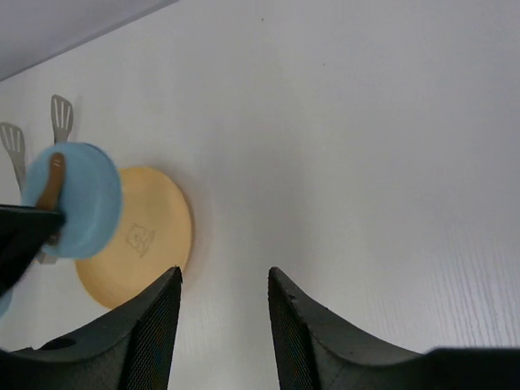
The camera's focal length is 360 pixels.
How much do the fingers need to go left or right to get in line with the orange plate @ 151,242, in meters? Digits only. Positive means right.
-0.105
How far to the side of the end effector does the blue lid @ 90,201 lie, in meters? Digits only. Positive means right.
-0.114
In the approach direction, what's the distance between the fingertips and the blue lid @ 90,201, in meters? Digits only.
0.125
How far does the TCP still need to travel forward to reach the level of the orange plate, in meters? Digits only.
0.214
